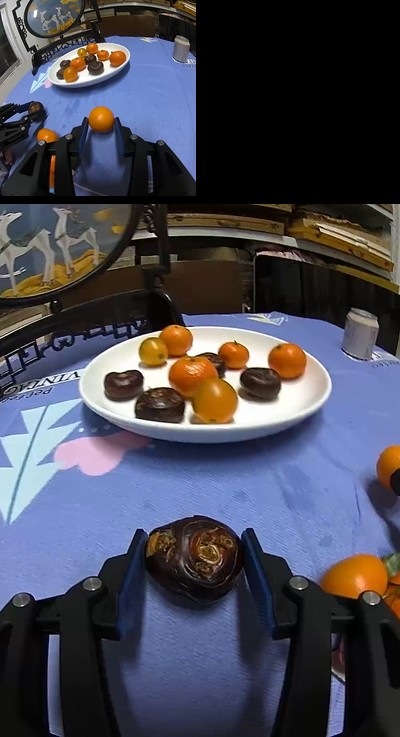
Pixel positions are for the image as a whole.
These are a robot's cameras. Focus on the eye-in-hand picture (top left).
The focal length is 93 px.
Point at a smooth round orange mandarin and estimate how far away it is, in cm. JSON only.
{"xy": [101, 118], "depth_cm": 11.3}
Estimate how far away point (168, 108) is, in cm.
13.7
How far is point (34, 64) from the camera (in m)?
0.360
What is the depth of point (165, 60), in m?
0.241
